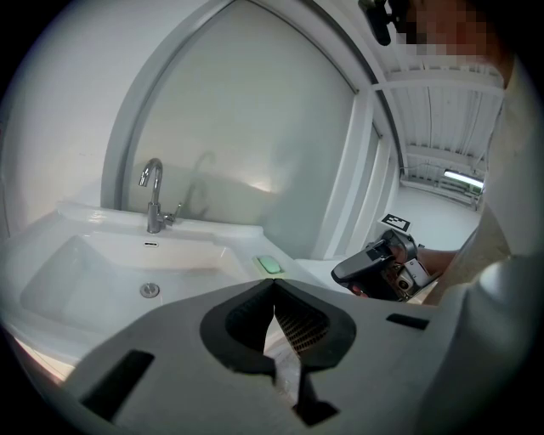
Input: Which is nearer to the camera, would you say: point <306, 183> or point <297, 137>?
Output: Point <297, 137>.
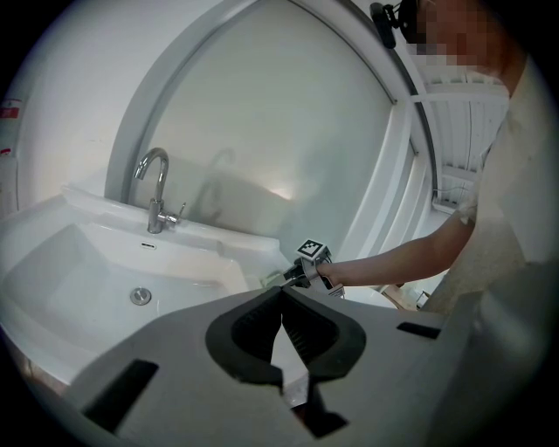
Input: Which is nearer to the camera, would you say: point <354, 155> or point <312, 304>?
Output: Point <312, 304>.
